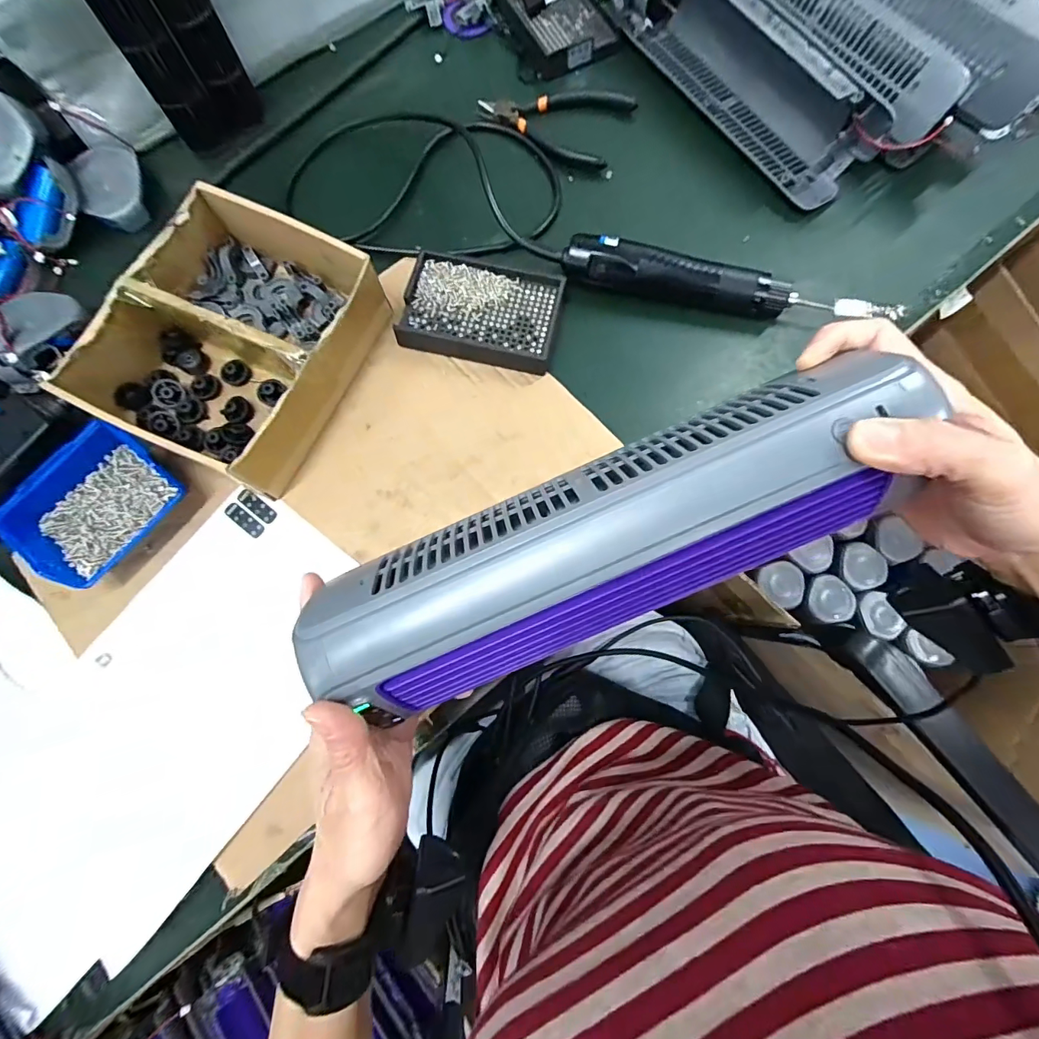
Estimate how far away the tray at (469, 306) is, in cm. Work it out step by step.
Opposite edges: (403, 294), (558, 326)
True size across the view ≈ 14.2 cm
Size in the image = √((558 - 403)² + (326 - 294)²) = 158 px
Focal length ≈ 470 px
Depth = focal length · true size / size in the image = 470 · 14.2 / 158 = 42.2 cm
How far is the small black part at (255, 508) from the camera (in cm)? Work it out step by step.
Opposite edges: (240, 491), (275, 519)
True size across the view ≈ 3.7 cm
Size in the image = √((275 - 240)² + (519 - 491)²) = 45 px
Depth = focal length · true size / size in the image = 470 · 3.7 / 45 = 38.6 cm
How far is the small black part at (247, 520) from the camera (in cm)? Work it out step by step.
Opposite edges: (227, 505), (262, 534)
True size across the view ≈ 3.7 cm
Size in the image = √((262 - 227)² + (534 - 505)²) = 45 px
Depth = focal length · true size / size in the image = 470 · 3.7 / 45 = 38.6 cm
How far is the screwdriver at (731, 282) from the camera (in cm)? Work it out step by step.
Opposite edges: (570, 241), (901, 319)
True size across the view ≈ 29.9 cm
Size in the image = √((901 - 570)² + (319 - 241)²) = 340 px
Depth = focal length · true size / size in the image = 470 · 29.9 / 340 = 41.3 cm
